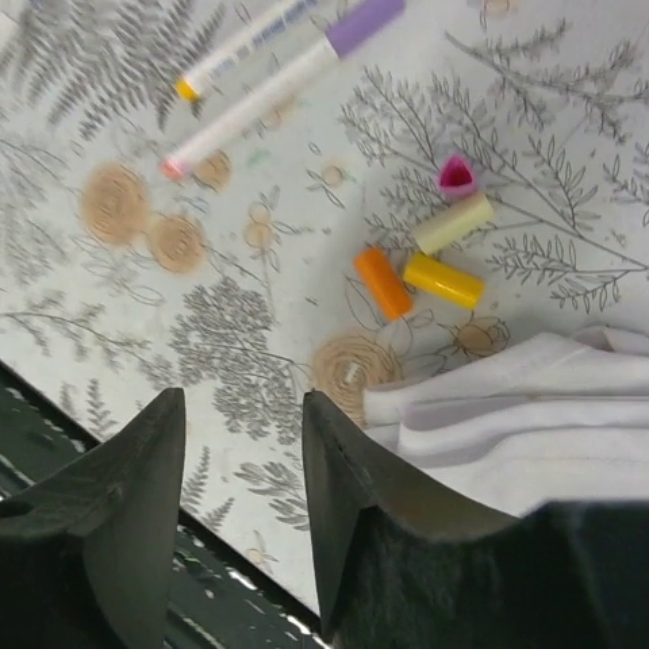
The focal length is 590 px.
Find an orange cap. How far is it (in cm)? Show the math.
Position in the image: (373, 267)
Endpoints: (363, 250), (402, 315)
Apparent size = √((402 − 363)² + (315 − 250)²) = 76 px
True size ≈ 3.1 cm
Distance = focal length × true size ÷ apparent size = 590 × 3.1 ÷ 76 = 24.1 cm
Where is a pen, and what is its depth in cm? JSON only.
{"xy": [322, 57], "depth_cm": 24.0}
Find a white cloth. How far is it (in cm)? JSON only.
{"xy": [596, 415], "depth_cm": 20.6}
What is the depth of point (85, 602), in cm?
5.9
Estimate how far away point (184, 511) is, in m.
0.304
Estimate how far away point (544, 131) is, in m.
0.219
